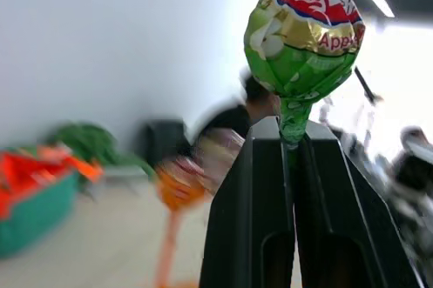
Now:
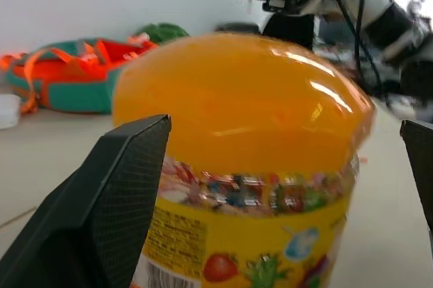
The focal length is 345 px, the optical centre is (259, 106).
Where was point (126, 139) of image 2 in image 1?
on the gripper
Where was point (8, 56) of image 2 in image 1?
out of view
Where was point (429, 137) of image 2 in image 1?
on the gripper
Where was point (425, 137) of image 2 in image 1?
on the gripper
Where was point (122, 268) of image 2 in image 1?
on the gripper
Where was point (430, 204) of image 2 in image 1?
on the gripper
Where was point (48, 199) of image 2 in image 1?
on the gripper
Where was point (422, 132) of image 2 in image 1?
on the gripper
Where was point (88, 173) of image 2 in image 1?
on the gripper
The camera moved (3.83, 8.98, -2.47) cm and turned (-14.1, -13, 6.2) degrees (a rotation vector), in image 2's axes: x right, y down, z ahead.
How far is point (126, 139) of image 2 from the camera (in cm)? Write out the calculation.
In image 1: it moves with the camera, so can't triangulate
Depth: about 7.3 cm
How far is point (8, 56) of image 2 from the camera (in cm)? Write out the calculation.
In image 1: out of view, so can't triangulate
Depth: about 67.7 cm
